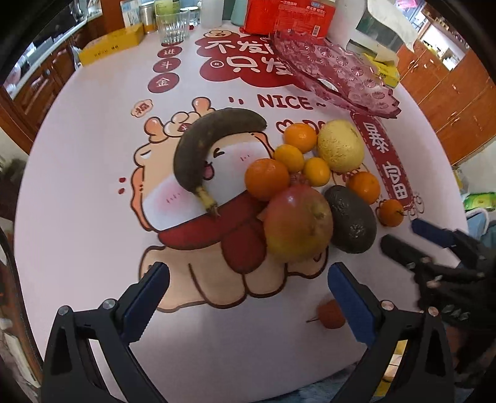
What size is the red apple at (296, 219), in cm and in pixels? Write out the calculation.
Actual size ≈ 6.4 cm
Edges: (291, 185), (304, 261)
Apparent size = sqrt((304 - 291)^2 + (261 - 185)^2) = 77 px
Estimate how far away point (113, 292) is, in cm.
15.2
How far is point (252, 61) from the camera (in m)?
0.293
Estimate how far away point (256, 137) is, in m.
0.232
